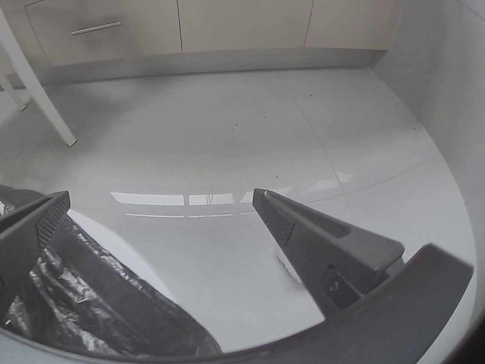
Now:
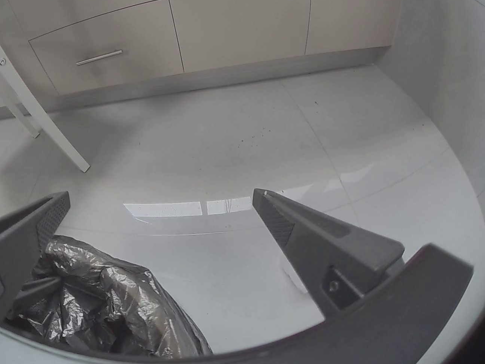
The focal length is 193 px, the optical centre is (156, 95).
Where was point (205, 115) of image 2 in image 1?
[199, 98]
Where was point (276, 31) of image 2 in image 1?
[278, 20]
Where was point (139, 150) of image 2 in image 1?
[129, 128]
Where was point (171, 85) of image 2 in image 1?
[166, 67]
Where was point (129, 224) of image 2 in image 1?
[114, 202]
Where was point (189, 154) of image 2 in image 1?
[181, 135]
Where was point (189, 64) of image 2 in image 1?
[188, 44]
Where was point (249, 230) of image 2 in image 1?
[241, 215]
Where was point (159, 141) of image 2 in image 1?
[150, 120]
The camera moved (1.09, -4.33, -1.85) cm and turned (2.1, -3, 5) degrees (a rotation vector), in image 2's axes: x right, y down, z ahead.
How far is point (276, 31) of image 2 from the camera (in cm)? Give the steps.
In image 1: (278, 20)
Lens distortion: too large to triangulate
Depth ~ 46.2 cm
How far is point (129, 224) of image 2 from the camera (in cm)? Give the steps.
In image 1: (114, 202)
Lens distortion: too large to triangulate
Depth ~ 36.9 cm
